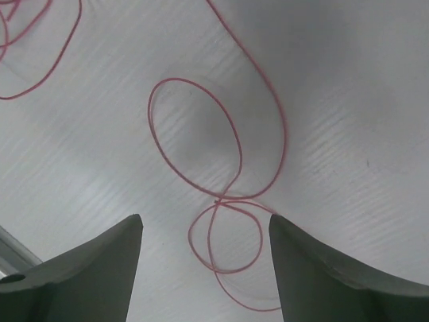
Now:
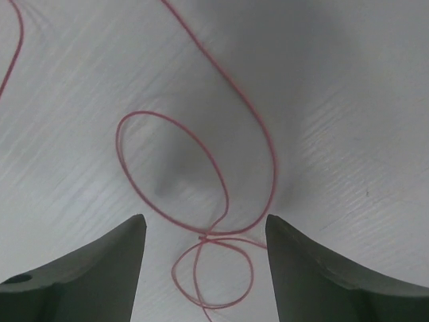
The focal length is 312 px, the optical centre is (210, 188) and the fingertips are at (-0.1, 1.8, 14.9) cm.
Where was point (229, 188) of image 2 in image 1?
[245, 154]
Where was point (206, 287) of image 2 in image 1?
[218, 251]
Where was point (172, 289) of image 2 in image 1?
[188, 251]
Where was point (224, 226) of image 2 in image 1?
[238, 190]
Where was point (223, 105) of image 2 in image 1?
[244, 77]
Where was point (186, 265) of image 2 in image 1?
[201, 229]
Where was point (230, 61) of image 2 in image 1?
[250, 40]
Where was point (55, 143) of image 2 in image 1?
[95, 110]
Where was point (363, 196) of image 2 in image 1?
[364, 166]
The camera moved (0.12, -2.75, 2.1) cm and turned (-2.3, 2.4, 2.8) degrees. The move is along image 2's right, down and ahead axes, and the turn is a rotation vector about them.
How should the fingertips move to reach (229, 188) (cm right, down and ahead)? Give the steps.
Match in image 1: (245, 154)
Lens distortion: small
Without the rotation = (245, 154) rotated by (2.3, -2.4, -2.8) degrees = (230, 140)
Disparity in y = 140 - 188 = -48 px
Pixels from centre = 140 - 188 = -48 px
Depth = (focal length · move down - pixels from centre · move ahead) / disparity = (312 · (-2.75) - (-48) · 2.1) / (-48) = (-858 - (-100.8)) / (-48) = -757.2 / (-48) = 15.8 cm
Right of the camera = (x - centre x) · depth / focal length = (229 - 210) · 15.8 / 312 = 1.0 cm
Down from the camera = (y - centre y) · depth / focal length = (188 - 188) · 15.8 / 312 = 0.0 cm
Offset = (right, down, depth) - fingertips = (1.0, 0.0, 15.8) - (-0.1, 1.8, 14.9) = (1.1, -1.8, 0.9) cm
Between the fingers? no
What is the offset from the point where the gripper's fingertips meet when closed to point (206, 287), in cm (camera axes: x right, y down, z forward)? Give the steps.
Match in image 1: (218, 251)
Lens distortion: small
Without the rotation = (218, 251) rotated by (2.3, -2.4, -2.8) degrees = (208, 238)
Disparity in y = 238 - 287 = -49 px
Pixels from centre = 238 - 188 = 50 px
Depth = (focal length · move down - pixels from centre · move ahead) / disparity = (312 · (-2.75) - 50 · 2.1) / (-49) = (-858 - 105) / (-49) = -963 / (-49) = 19.7 cm
Right of the camera = (x - centre x) · depth / focal length = (206 - 210) · 19.7 / 312 = -0.3 cm
Down from the camera = (y - centre y) · depth / focal length = (287 - 188) · 19.7 / 312 = 6.3 cm
Offset = (right, down, depth) - fingertips = (-0.3, 6.3, 19.7) - (-0.1, 1.8, 14.9) = (-0.2, 4.5, 4.8) cm
Between the fingers? no
